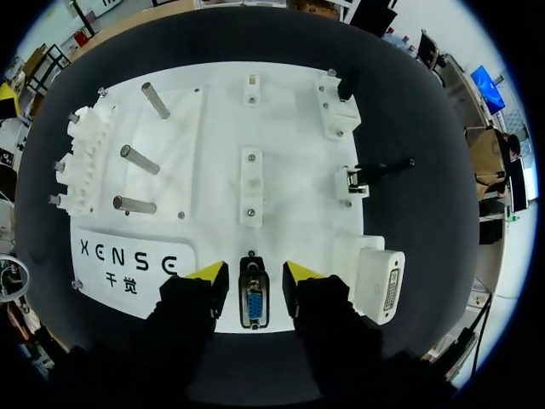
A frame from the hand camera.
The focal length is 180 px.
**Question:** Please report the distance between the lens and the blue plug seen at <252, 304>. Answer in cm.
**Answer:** approx. 8 cm

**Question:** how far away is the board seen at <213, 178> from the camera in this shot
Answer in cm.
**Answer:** approx. 13 cm

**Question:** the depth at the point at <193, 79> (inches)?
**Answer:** approx. 6 in

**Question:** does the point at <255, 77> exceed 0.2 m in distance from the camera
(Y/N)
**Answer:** N

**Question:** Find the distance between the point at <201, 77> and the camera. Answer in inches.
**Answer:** approx. 6 in

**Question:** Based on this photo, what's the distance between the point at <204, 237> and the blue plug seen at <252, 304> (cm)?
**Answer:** approx. 6 cm

